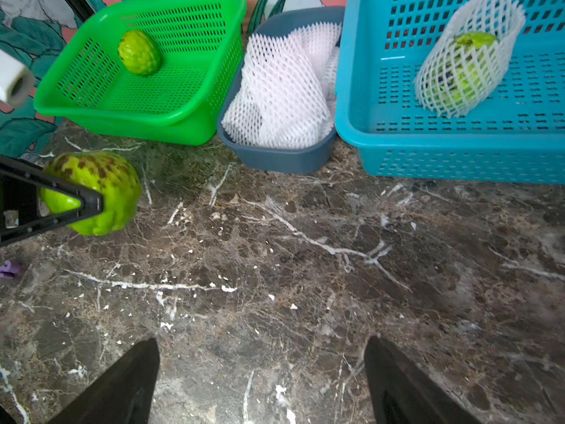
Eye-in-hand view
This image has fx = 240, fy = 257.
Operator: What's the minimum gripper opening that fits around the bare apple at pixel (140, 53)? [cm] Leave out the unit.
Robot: 7.8
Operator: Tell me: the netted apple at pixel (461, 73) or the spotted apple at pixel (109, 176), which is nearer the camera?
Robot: spotted apple
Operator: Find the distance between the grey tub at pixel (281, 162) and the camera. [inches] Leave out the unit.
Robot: 12.0
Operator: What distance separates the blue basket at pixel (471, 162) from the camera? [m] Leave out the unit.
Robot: 0.229
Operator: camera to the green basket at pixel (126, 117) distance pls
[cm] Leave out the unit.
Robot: 33.0
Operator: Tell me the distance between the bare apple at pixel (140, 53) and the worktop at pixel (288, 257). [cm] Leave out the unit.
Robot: 47.3
